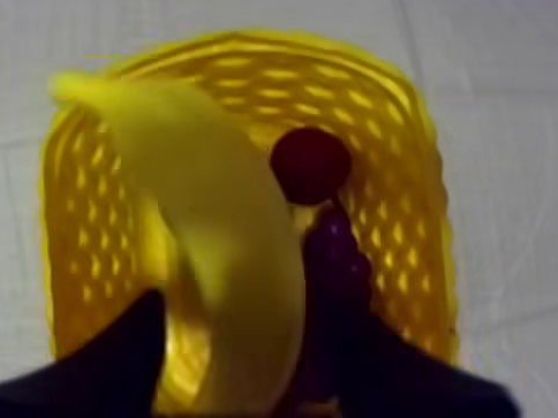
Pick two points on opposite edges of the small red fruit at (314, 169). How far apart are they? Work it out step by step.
Actual size: about 4.4 cm
Opposite edges: (295, 129), (329, 198)
Size in pixels = sqrt((329 - 295)^2 + (198 - 129)^2) = 77 px
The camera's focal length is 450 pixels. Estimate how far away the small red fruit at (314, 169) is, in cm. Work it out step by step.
Depth = focal length * actual size / size in pixels = 450 * 4.4 / 77 = 25.7 cm
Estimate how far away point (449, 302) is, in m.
0.19
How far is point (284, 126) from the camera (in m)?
0.26
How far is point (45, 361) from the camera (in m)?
0.26
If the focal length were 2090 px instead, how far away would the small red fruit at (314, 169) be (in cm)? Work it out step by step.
Depth = focal length * actual size / size in pixels = 2090 * 4.4 / 77 = 119.4 cm
